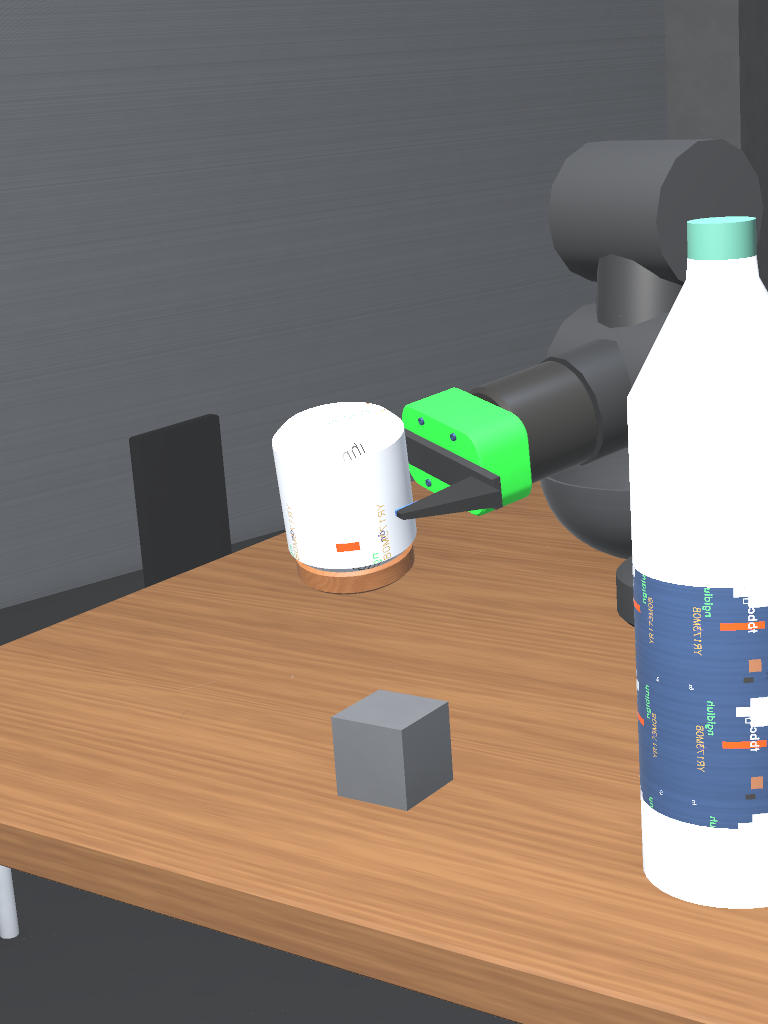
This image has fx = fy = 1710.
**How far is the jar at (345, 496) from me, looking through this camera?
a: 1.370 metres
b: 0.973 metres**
b

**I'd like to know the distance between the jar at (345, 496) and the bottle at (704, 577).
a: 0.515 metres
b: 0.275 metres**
b

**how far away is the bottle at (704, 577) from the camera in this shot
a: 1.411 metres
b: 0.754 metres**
b

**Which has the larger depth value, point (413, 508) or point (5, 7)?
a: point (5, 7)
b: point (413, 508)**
a

